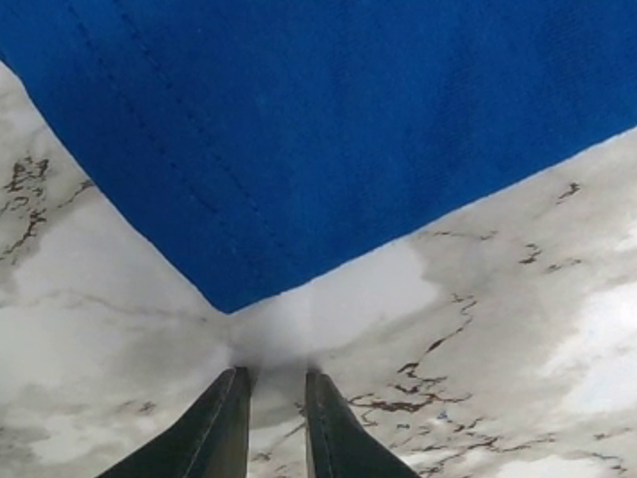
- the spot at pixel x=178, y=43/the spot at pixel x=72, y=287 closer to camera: the spot at pixel x=178, y=43
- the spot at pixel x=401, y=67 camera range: 0.11 metres
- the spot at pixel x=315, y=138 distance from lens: 0.11 metres
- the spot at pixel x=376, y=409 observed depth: 0.15 metres
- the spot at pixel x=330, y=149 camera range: 0.12 metres
